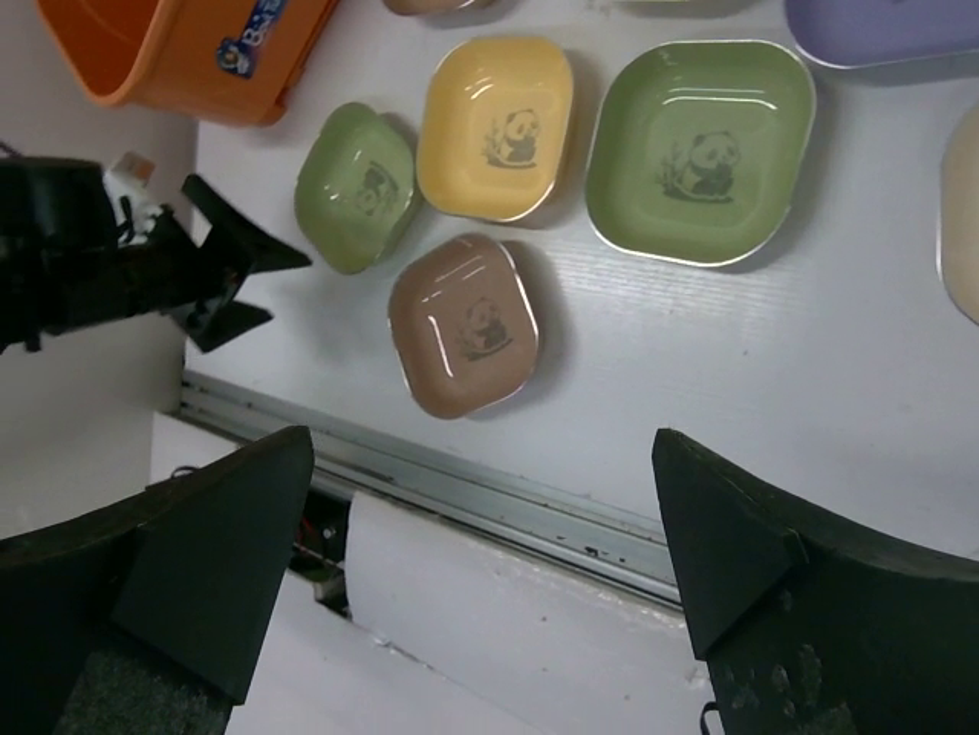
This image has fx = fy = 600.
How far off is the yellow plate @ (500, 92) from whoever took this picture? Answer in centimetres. about 50.9 centimetres
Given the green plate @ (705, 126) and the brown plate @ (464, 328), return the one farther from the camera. the brown plate
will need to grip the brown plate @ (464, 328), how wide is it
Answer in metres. about 0.128 metres
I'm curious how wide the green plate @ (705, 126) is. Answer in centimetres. about 14.0 centimetres
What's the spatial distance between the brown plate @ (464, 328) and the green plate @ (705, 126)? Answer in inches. about 10.0 inches
